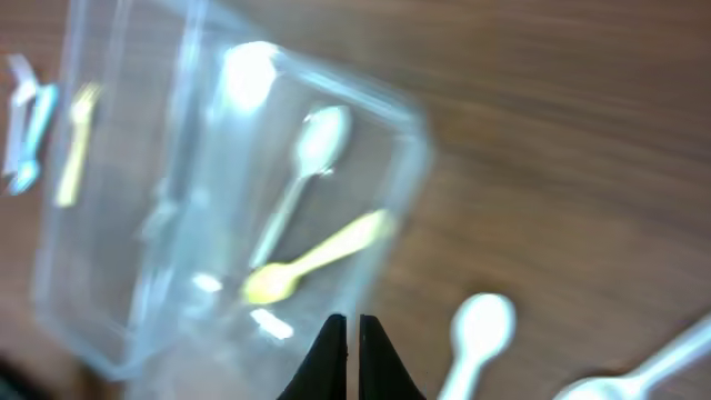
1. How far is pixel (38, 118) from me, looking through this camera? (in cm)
46.7cm.
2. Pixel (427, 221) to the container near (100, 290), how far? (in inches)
Roughly 16.3in in a straight line.
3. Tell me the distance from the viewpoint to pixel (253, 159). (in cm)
It's roughly 34.2cm from the lens.
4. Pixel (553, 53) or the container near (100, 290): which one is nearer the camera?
pixel (553, 53)
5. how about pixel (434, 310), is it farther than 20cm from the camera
yes
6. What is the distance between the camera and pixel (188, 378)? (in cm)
Estimated at 39.4cm.
